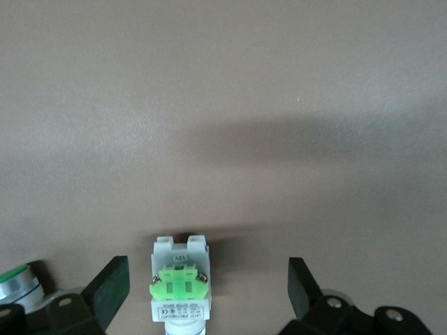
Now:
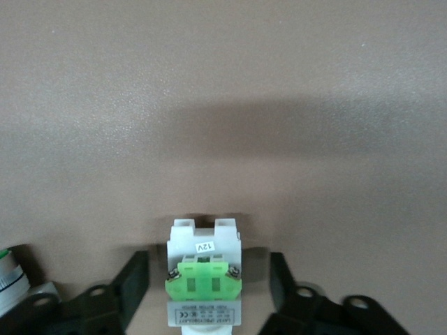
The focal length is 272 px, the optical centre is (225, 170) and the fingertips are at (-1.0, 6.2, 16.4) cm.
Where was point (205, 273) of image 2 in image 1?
[180, 278]
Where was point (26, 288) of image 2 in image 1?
[41, 295]
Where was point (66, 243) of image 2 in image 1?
[72, 258]
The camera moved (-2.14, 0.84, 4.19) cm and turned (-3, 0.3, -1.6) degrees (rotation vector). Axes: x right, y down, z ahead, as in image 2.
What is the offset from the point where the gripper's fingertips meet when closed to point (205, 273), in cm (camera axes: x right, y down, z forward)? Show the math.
Match in image 1: (180, 278)
Lens distortion: small
Corrected for the turn = (180, 278) rotated by (3, -0.3, 1.6) degrees = (177, 261)
Disparity in x = 177 − 205 = -28 px
Pixels from centre = 177 − 225 = -48 px
Depth = (focal length × move right − pixels from centre × move ahead) / disparity = (272 × (-2.14) − (-48) × 4.19) / (-28) = (-582.08 − (-201.12)) / (-28) = -380.96 / (-28) = 13.6 cm
Right of the camera = (x − centre x) × depth / focal length = (205 − 225) × 13.6 / 272 = -1.0 cm
Down from the camera = (y − centre y) × depth / focal length = (273 − 170) × 13.6 / 272 = 5.1 cm
Offset = (right, down, depth) − fingertips = (-1.0, 5.1, 13.6) − (-1.0, 6.2, 16.4) = (0.0, -1.1, -2.8) cm
Would closing now pinch that exact spot? maybe
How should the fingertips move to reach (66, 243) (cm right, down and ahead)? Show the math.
Match in image 1: (72, 258)
Lens distortion: small
Corrected for the turn = (72, 258) rotated by (3, -0.3, 1.6) degrees = (70, 239)
Disparity in x = 70 − 66 = 4 px, too small to triangulate
Estimated depth ≈ 15.3 cm
Right of the camera ≈ -9.1 cm
Down from the camera ≈ 4.2 cm
Offset = (right, down, depth) − fingertips = (-9.1, 4.2, 15.3) − (-1.0, 6.2, 16.4) = (-8.1, -2.0, -1.1) cm
Would closing now pinch that exact spot? no
